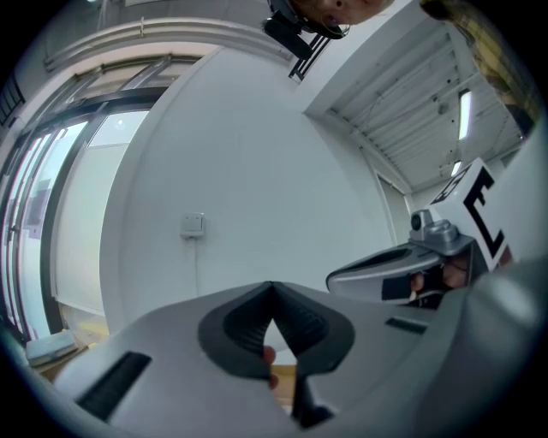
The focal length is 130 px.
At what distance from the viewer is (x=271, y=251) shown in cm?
53.5

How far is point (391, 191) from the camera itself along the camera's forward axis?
2418 mm

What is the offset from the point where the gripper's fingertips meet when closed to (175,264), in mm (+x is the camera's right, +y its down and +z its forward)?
(-342, 106, 260)

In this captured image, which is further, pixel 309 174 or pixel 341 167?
pixel 341 167

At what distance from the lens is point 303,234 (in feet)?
2.078

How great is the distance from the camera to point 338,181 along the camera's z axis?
3.054 feet

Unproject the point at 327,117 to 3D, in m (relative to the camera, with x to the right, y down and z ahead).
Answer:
(0.623, -1.154, 1.177)

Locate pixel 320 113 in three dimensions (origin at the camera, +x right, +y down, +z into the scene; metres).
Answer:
(0.504, -1.113, 1.085)

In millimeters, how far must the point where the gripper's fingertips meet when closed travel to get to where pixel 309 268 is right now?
545

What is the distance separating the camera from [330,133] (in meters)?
1.203

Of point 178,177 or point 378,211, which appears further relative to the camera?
point 378,211

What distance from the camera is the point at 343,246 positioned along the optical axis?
29.35 inches

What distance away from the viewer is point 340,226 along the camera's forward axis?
784 millimetres

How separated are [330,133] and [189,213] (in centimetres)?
149.5

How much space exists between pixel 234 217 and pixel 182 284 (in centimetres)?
31.4

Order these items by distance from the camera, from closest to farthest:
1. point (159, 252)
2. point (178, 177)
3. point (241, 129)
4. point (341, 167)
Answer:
point (159, 252) → point (178, 177) → point (241, 129) → point (341, 167)

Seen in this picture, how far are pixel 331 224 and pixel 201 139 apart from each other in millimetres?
864

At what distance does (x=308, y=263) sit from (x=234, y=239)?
0.372m

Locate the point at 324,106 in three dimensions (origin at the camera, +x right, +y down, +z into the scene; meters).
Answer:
(0.520, -1.142, 1.008)

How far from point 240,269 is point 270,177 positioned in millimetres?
460

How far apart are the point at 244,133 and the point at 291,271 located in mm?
777

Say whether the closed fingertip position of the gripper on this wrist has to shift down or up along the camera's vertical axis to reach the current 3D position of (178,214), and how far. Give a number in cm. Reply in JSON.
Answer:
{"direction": "up", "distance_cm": 7.0}

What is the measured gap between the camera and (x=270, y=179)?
642 mm

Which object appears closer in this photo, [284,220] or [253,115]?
[284,220]

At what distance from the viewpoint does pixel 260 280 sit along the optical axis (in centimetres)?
48.0

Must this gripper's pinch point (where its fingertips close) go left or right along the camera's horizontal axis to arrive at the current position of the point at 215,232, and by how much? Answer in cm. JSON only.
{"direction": "left", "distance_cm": 22.6}

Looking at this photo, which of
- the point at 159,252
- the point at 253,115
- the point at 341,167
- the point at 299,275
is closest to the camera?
the point at 159,252
